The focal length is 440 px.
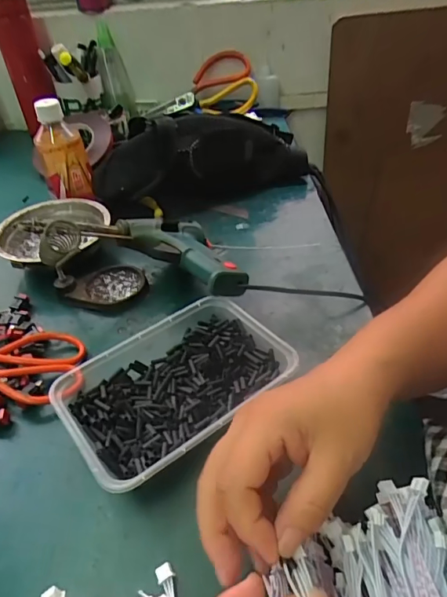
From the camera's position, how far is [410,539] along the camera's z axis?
0.765 ft

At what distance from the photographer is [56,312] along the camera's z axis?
1.542 feet

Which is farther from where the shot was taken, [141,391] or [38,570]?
[141,391]

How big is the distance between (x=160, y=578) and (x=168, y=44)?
0.795 metres

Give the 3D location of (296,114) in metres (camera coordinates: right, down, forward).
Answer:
(0.127, -0.322, 0.775)

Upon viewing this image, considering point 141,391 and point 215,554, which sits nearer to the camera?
point 215,554

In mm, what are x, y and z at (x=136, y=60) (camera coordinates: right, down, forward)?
(-164, -446, 829)

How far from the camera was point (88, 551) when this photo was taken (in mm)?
277

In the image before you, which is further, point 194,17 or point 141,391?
point 194,17

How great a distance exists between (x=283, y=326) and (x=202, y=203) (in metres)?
0.246

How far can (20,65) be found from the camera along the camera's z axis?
70.1cm

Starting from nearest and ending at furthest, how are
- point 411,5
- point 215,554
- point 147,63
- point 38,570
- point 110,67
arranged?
point 215,554 → point 38,570 → point 411,5 → point 110,67 → point 147,63

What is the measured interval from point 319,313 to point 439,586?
242 millimetres

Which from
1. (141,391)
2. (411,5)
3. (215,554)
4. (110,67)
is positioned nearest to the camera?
(215,554)

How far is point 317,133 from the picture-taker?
2.676 feet

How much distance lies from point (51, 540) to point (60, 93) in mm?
674

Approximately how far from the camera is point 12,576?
0.892ft

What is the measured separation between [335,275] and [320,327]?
2.99 inches

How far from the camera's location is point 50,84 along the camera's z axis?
0.711 m

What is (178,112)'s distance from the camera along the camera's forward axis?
2.482ft

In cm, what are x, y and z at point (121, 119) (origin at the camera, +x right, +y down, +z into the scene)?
(-15.9, -28.1, 69.3)

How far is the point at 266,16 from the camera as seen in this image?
0.660m

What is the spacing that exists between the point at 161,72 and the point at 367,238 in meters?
0.536
